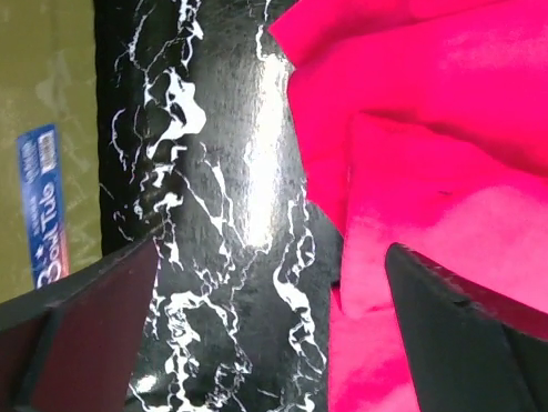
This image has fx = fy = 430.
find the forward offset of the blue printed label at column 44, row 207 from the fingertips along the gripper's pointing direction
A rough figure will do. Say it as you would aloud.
Five centimetres.

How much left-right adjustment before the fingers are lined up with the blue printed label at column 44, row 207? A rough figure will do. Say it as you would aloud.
Eleven centimetres to the left.

